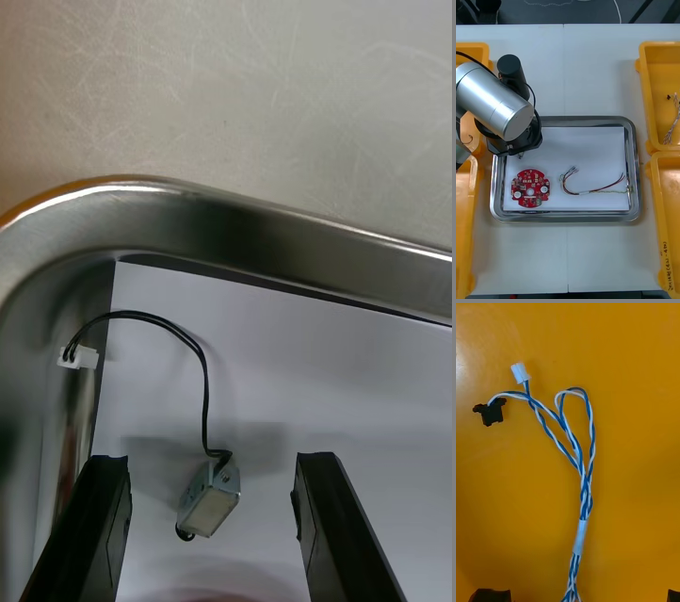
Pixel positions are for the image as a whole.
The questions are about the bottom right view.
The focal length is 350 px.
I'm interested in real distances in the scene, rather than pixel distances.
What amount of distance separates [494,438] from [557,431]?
0.102 ft

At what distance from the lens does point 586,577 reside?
18.9cm

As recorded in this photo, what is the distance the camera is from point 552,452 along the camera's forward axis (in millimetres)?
165

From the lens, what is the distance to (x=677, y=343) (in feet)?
0.461

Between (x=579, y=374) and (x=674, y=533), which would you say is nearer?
(x=579, y=374)

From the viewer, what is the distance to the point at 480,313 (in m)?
0.146

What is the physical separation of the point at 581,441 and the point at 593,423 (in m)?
0.010

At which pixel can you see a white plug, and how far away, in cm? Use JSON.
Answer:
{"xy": [520, 373], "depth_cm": 14.5}

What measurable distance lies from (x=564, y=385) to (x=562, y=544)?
0.084 m

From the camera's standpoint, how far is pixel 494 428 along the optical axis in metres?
0.164

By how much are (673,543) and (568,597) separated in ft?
0.208

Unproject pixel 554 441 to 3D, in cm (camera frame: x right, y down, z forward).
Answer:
(-0.6, -0.5, 16.0)

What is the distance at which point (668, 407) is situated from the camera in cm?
15.1

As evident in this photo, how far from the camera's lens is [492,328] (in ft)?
0.484

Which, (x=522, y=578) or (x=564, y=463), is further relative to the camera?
(x=522, y=578)

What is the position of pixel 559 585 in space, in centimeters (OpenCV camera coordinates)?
(-0.4, 7.3, 19.3)

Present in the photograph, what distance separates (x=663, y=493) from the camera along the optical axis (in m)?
0.166

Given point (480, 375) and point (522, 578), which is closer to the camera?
point (480, 375)
